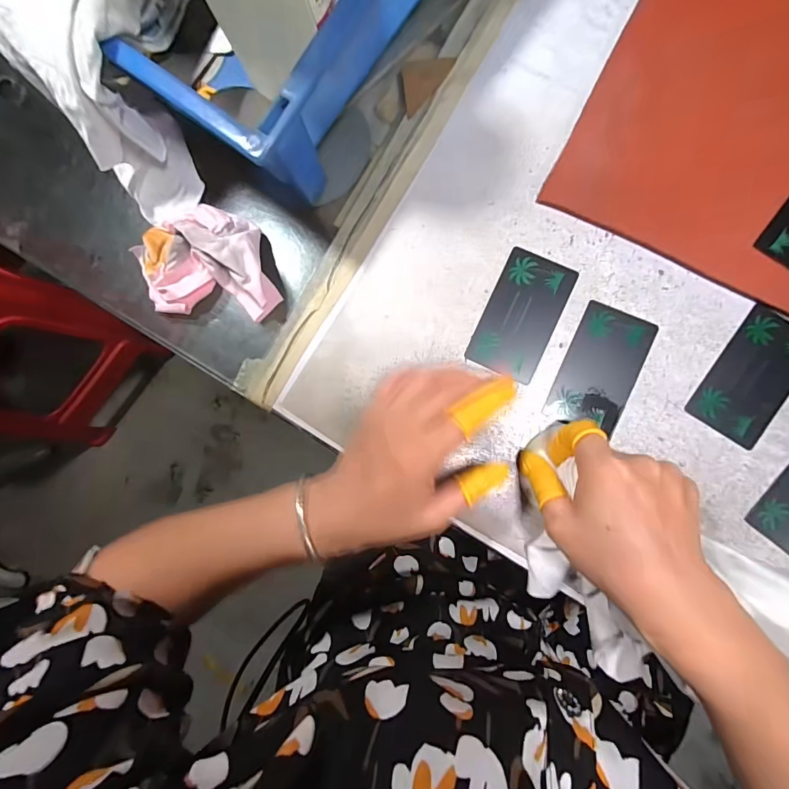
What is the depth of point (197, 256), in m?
0.283
